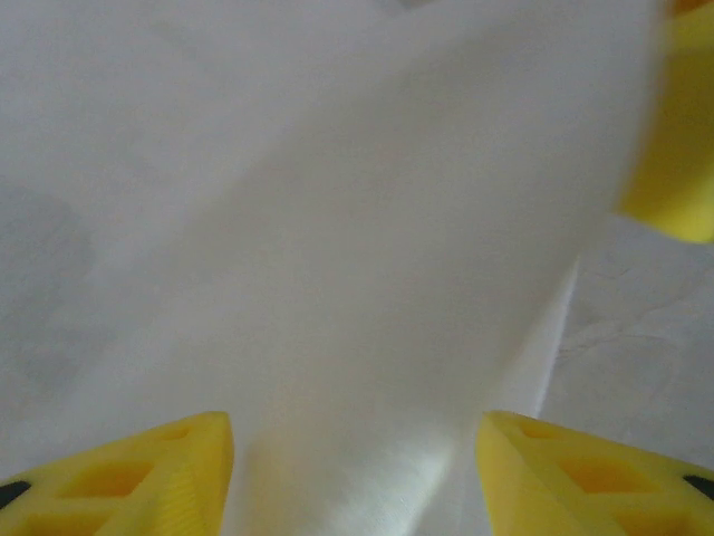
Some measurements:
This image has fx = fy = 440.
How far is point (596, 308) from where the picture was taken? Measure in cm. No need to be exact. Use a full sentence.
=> Point (596, 308) is at a depth of 22cm.
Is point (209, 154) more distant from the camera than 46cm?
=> nope
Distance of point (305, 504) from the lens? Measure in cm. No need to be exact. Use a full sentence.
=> The distance between the lens and point (305, 504) is 16cm.
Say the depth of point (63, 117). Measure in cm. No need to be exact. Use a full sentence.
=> Point (63, 117) sits 18cm from the camera.
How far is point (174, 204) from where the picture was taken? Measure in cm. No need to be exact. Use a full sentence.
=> The distance between the lens and point (174, 204) is 18cm.
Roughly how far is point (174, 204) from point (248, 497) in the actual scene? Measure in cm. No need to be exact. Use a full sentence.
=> The distance of point (174, 204) from point (248, 497) is about 12cm.
